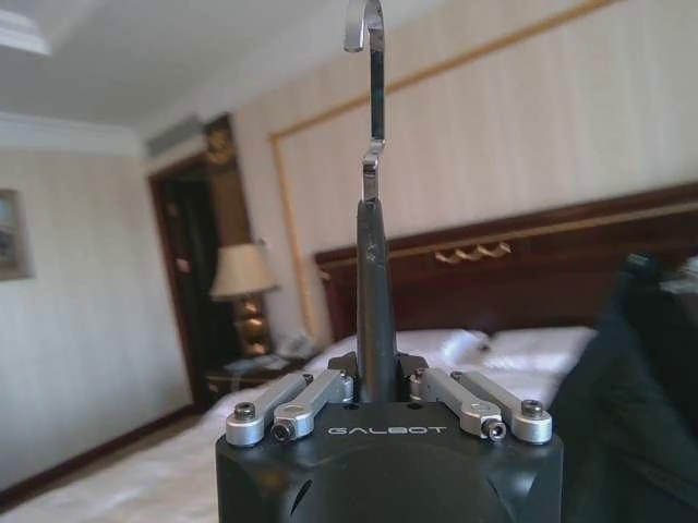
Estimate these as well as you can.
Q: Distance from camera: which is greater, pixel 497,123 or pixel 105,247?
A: Pixel 105,247.
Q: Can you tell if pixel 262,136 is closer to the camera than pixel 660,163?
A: No.
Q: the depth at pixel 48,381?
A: 297 centimeters.
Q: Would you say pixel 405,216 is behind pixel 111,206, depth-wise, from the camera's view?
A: No.
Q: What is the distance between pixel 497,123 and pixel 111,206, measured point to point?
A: 302 centimeters.
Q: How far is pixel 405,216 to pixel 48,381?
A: 272 centimeters.
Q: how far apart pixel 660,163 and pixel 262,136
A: 222 centimeters.
